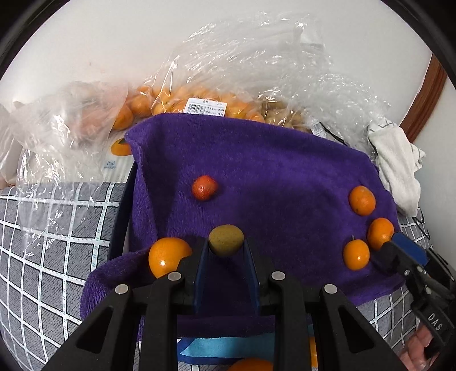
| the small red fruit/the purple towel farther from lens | The purple towel |
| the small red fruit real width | 2.0 centimetres |
